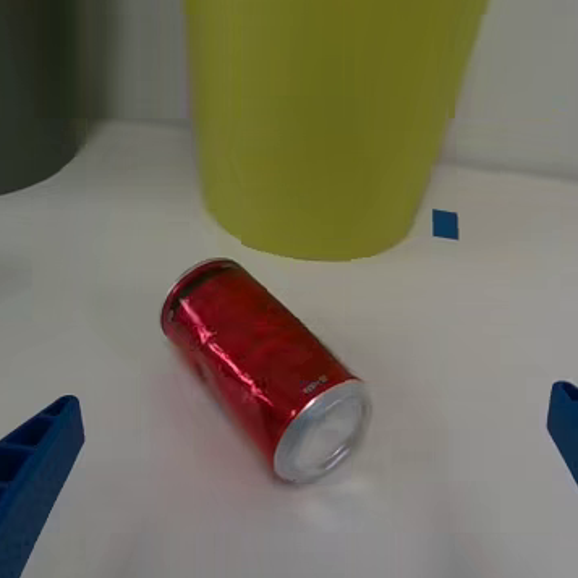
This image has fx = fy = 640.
| width of the red can at x=266, y=368 in scene | 5.1 cm |
| max dimension of the red can at x=266, y=368 | 11.2 cm |
| measured depth of the red can at x=266, y=368 | 26.4 cm |
